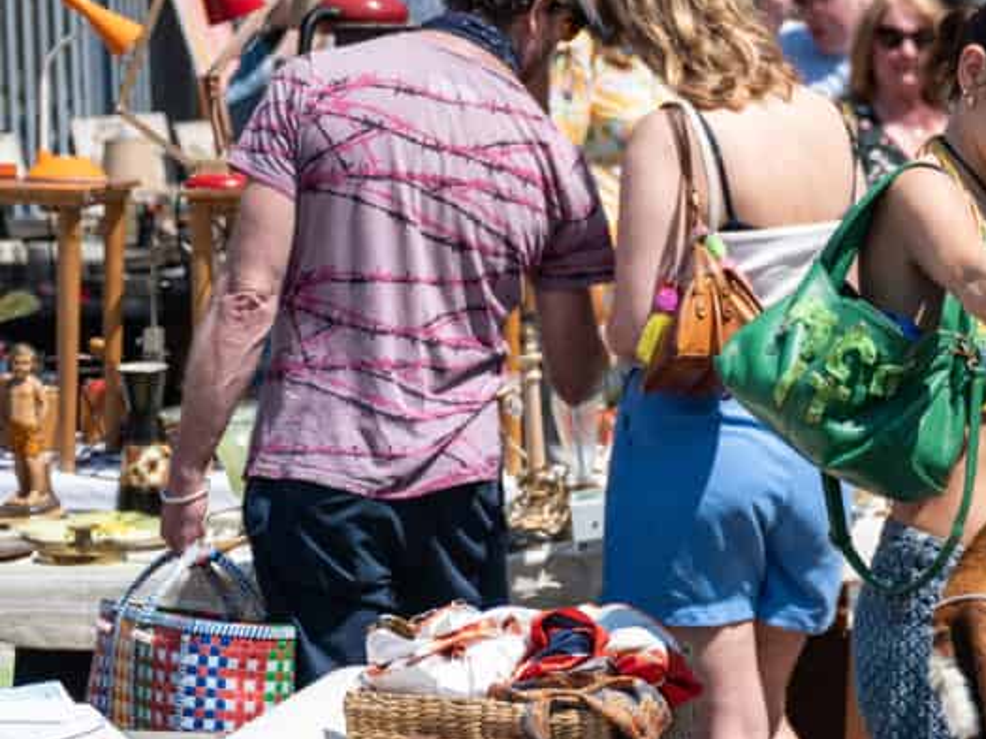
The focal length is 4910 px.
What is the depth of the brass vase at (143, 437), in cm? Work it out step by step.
Endpoints: (144, 360), (143, 513)
Physical size ≈ 29.1 cm
Apparent size = √((144 − 143)² + (513 − 360)²) = 153 px
Distance from the camera = focal length × physical size ÷ apparent size = 4910 × 29.1 ÷ 153 = 933.9 cm
